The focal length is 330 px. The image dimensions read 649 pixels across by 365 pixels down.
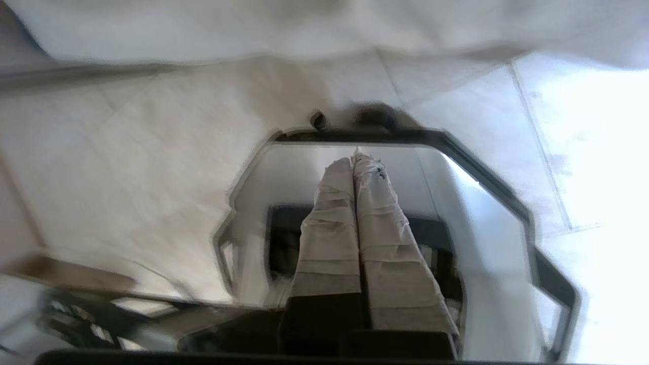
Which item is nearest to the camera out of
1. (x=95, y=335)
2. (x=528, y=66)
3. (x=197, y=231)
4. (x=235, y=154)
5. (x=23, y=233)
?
(x=95, y=335)

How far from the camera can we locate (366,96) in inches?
24.77

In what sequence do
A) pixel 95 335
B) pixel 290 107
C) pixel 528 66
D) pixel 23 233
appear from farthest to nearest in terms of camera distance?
pixel 23 233 → pixel 290 107 → pixel 528 66 → pixel 95 335

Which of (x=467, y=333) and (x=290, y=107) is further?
(x=290, y=107)

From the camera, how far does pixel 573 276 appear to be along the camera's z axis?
0.63 metres

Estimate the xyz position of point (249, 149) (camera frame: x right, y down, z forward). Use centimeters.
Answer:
(-19.1, -8.5, 80.3)

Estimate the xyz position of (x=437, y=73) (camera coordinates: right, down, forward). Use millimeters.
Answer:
(193, -192, 568)

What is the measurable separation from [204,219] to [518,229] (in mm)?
840

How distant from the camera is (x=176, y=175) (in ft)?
3.07

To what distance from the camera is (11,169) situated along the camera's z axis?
129.8 centimetres

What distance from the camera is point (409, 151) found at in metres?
0.38

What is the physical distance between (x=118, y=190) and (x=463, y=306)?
1.10 m

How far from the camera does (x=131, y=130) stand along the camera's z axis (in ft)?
3.03

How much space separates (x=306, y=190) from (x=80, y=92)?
0.88 m

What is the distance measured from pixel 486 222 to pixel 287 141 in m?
0.28

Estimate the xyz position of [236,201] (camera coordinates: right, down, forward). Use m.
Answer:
(-0.152, 0.029, 0.549)

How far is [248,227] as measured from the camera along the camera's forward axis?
21.91 inches

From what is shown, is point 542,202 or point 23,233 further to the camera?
point 23,233

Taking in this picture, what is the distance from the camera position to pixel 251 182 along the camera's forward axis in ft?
1.69

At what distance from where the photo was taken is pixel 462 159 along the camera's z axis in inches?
14.85

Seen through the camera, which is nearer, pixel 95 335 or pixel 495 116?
pixel 95 335

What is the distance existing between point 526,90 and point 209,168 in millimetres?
736

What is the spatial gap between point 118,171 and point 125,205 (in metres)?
0.14
